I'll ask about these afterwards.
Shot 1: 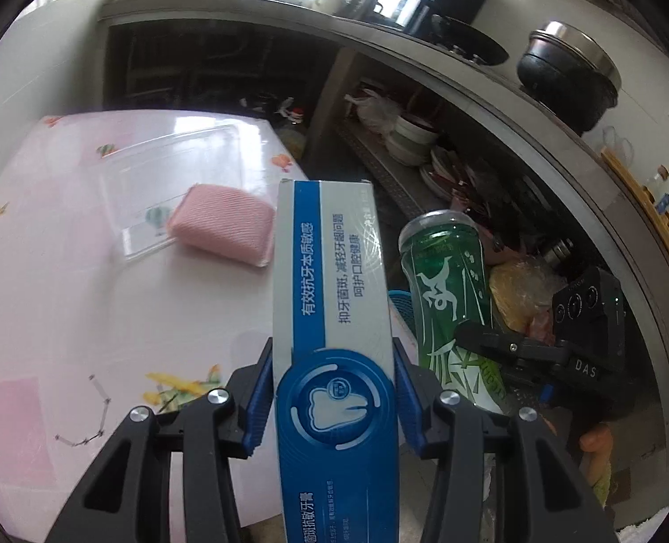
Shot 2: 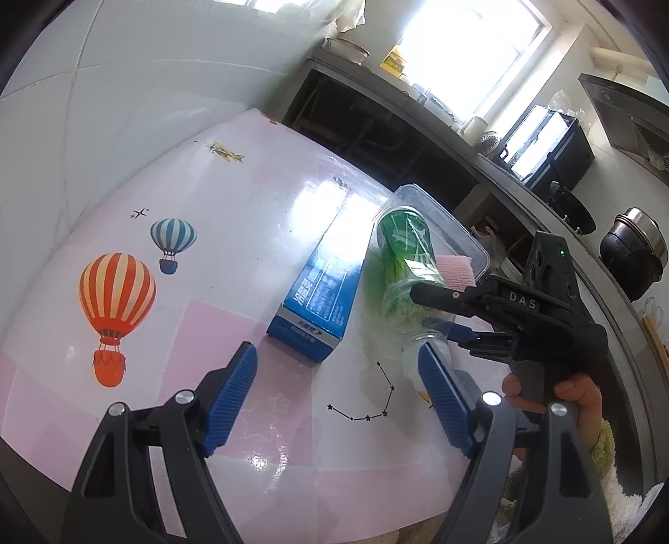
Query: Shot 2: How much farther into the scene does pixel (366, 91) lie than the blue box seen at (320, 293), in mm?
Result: Roughly 739 millimeters farther from the camera.
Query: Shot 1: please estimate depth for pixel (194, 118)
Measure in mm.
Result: 421 millimeters from the camera.
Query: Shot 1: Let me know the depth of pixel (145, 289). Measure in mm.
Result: It's 207 millimeters away.
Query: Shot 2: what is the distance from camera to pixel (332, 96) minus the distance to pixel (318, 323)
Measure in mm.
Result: The gap is 1070 millimeters.
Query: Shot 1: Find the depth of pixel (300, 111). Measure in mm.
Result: I'd say 971 millimeters.
